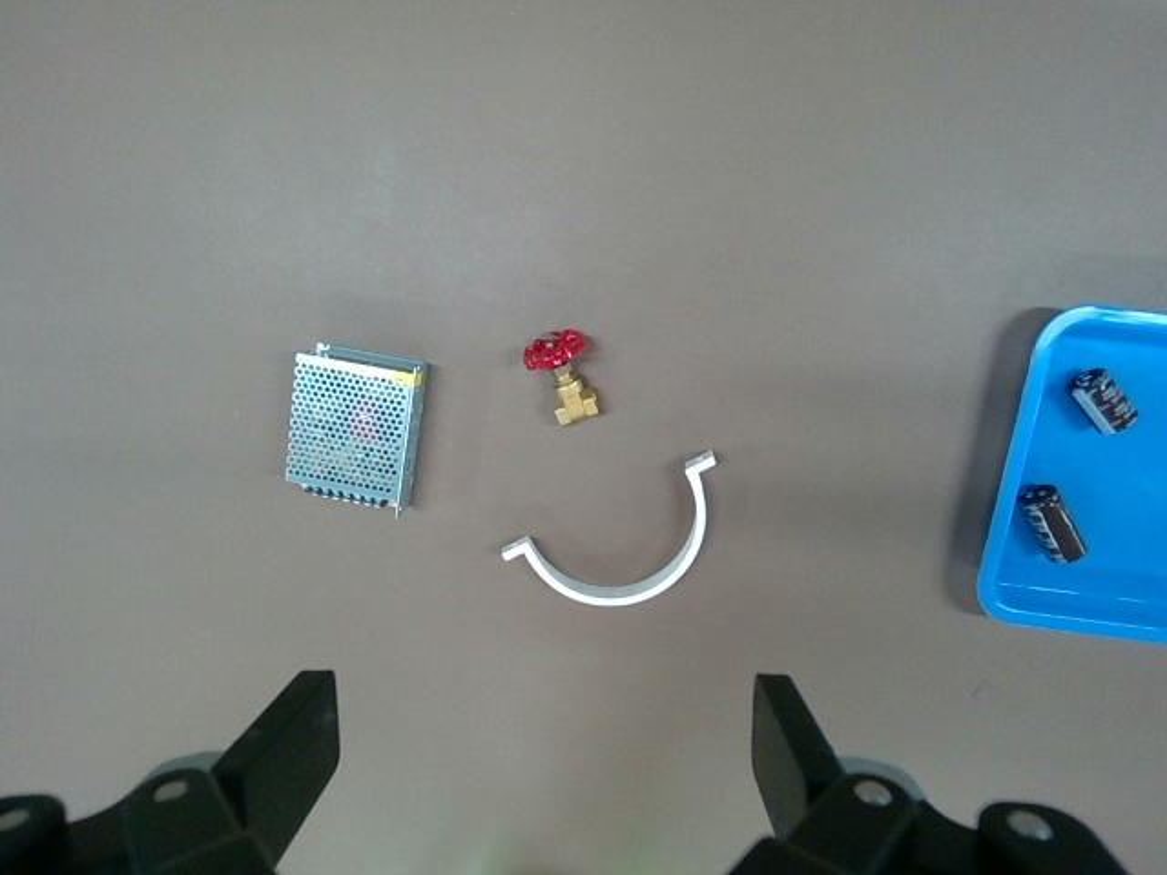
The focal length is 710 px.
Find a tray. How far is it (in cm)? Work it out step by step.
Pixel: (1107, 478)
Edge pixels: (1072, 310), (1072, 631)
Apparent size = 631 − 310 = 321 px
Physical size ≈ 26.7 cm
Distance = focal length × physical size / apparent size = 710 × 26.7 / 321 = 59.1 cm
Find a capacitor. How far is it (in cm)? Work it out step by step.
Pixel: (1047, 514)
Edge pixels: (1033, 487), (1070, 560)
Apparent size = √((1070 − 1033)² + (560 − 487)²) = 82 px
Physical size ≈ 6.5 cm
Distance = focal length × physical size / apparent size = 710 × 6.5 / 82 = 56.3 cm
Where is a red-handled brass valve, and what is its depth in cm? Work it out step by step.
Pixel: (553, 354)
Edge pixels: (549, 335), (579, 419)
Apparent size = √((579 − 549)² + (419 − 335)²) = 89 px
Physical size ≈ 7.2 cm
Distance = focal length × physical size / apparent size = 710 × 7.2 / 89 = 57.4 cm
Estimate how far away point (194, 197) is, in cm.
58.5
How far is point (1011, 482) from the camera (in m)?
0.560
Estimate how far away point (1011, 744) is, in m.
0.641
